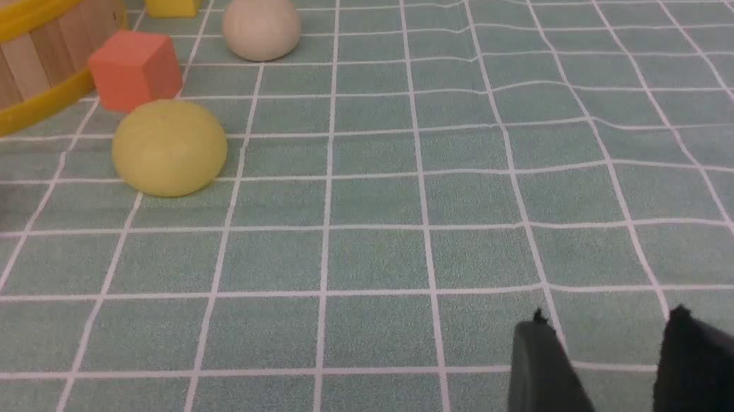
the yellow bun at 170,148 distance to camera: 314 millimetres
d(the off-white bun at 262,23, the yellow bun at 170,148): 135 millimetres
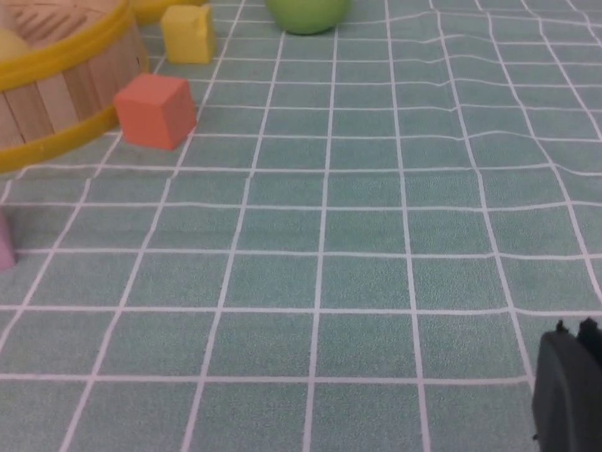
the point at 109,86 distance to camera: 410 millimetres
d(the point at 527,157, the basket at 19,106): 319 millimetres
